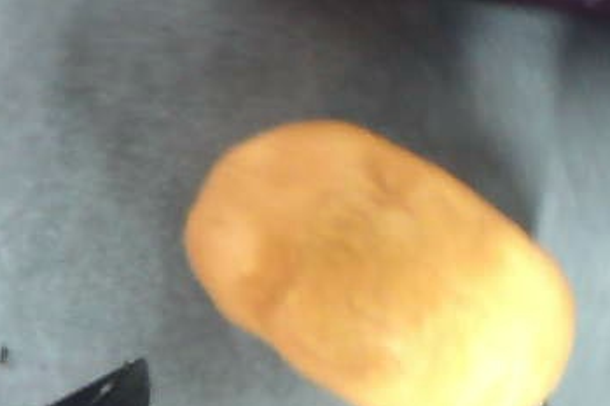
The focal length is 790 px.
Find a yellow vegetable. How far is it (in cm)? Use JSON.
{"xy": [406, 298], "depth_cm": 16.7}
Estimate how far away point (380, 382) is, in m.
0.171
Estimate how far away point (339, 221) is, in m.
0.165
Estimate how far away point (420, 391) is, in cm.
17.3
